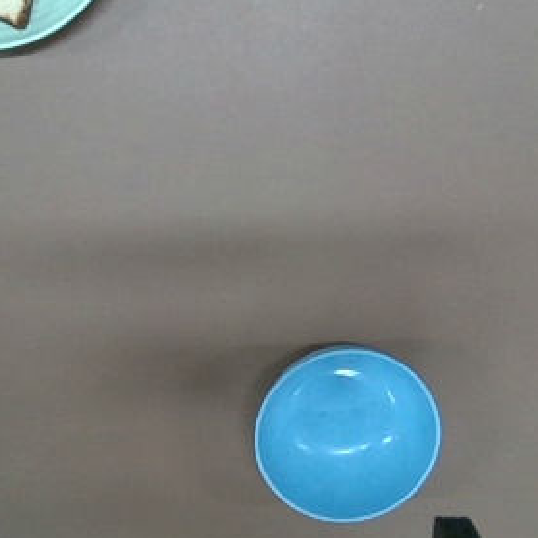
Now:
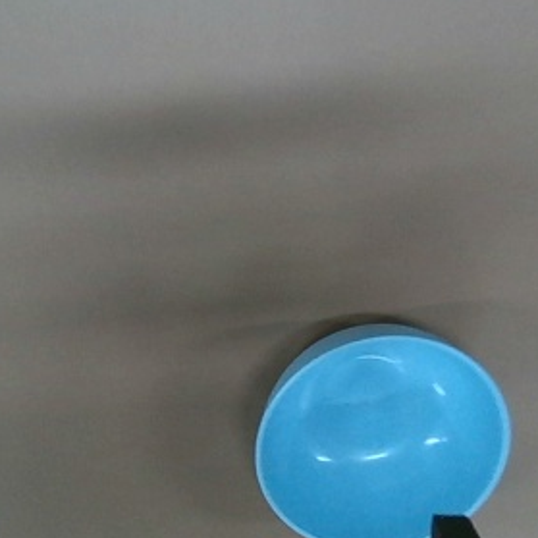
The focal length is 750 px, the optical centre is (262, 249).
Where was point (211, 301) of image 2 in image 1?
[231, 323]
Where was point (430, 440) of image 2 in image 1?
[385, 439]
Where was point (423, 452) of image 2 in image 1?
[379, 447]
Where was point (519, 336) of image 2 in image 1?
[455, 368]
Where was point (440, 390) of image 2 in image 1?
[393, 401]
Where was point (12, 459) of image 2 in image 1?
[71, 434]
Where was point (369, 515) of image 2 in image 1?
[336, 494]
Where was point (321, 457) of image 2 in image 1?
[303, 448]
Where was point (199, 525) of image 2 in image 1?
[206, 501]
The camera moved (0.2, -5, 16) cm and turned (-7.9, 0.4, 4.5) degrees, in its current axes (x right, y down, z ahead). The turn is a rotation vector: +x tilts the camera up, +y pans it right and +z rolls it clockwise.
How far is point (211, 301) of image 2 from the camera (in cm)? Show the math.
Match in image 1: (231, 323)
Lens distortion: small
Corrected for the turn = (231, 323) rotated by (7.9, -0.4, -4.5) degrees = (228, 222)
Disparity in y = 222 - 301 = -79 px
Pixels from centre = 222 - 249 = -27 px
Depth = (focal length * move down - pixels from centre * move ahead) / disparity = (750 * (-5) - (-27) * 16) / (-79) = (-3750 - (-432)) / (-79) = -3318 / (-79) = 42.0 cm
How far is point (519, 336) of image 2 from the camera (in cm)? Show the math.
Match in image 1: (455, 368)
Lens distortion: small
Corrected for the turn = (455, 368) rotated by (7.9, -0.4, -4.5) degrees = (452, 249)
Disparity in y = 249 - 336 = -87 px
Pixels from centre = 249 - 249 = 0 px
Depth = (focal length * move down - pixels from centre * move ahead) / disparity = (750 * (-5) - 0 * 16) / (-87) = (-3750 - 0) / (-87) = -3750 / (-87) = 43.1 cm
